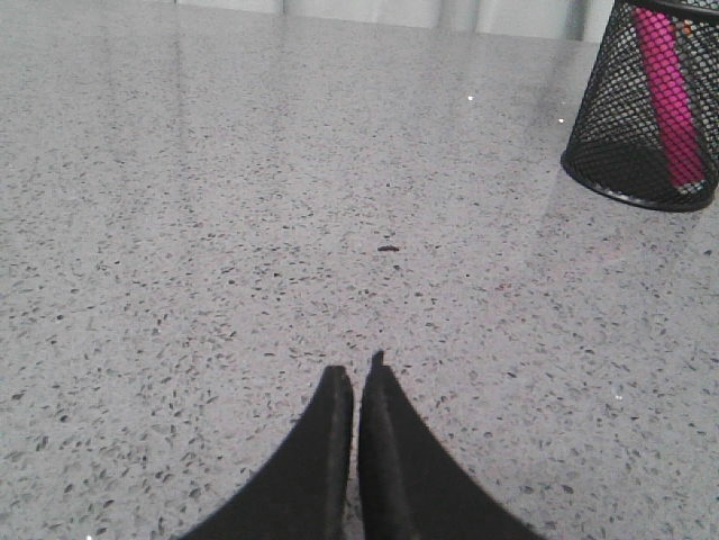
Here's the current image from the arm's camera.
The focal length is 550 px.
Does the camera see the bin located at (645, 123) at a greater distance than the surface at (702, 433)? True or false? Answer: true
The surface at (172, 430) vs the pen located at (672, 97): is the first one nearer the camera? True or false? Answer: true
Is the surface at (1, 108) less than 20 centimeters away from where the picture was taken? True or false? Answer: false
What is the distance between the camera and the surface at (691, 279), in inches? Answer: 9.4
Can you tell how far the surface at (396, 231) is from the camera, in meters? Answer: 0.250
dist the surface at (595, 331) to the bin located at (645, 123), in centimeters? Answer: 12.9
